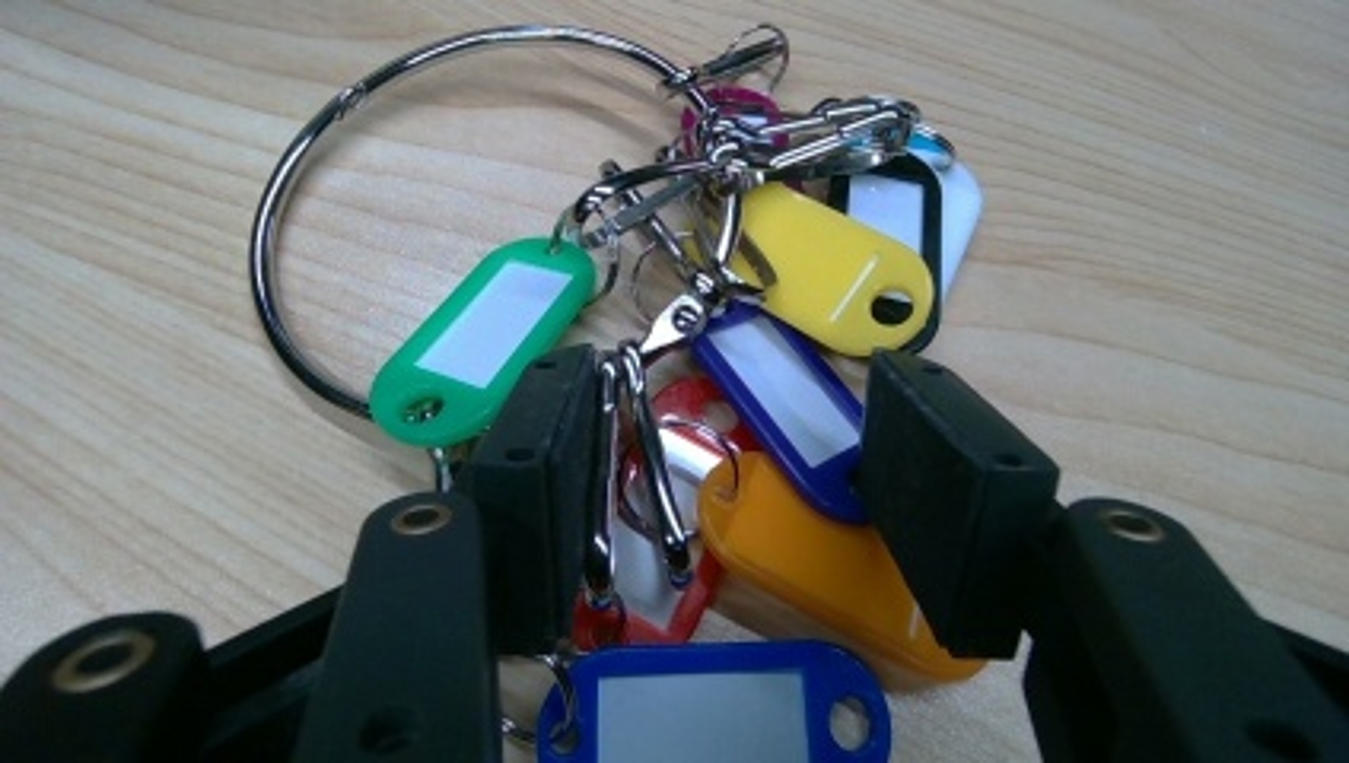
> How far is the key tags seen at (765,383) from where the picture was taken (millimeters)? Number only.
110
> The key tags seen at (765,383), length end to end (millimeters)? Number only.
32
